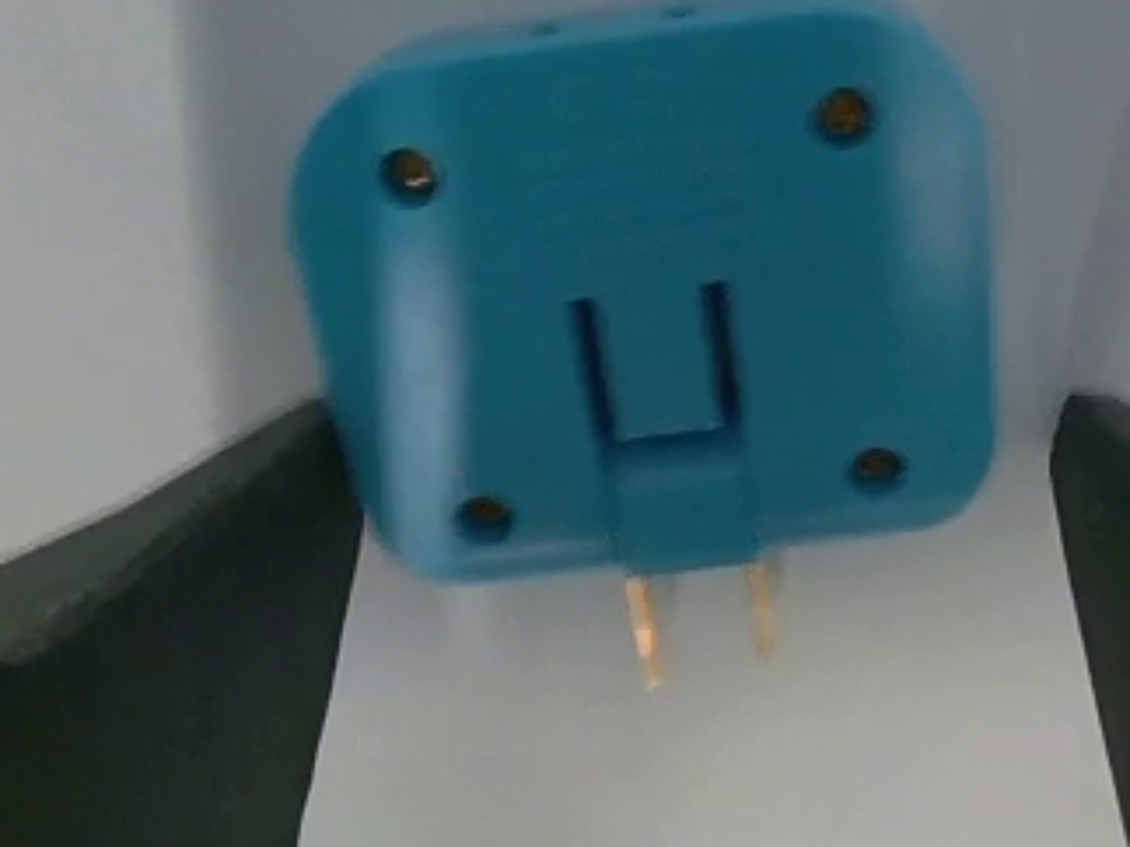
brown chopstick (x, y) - not in frame
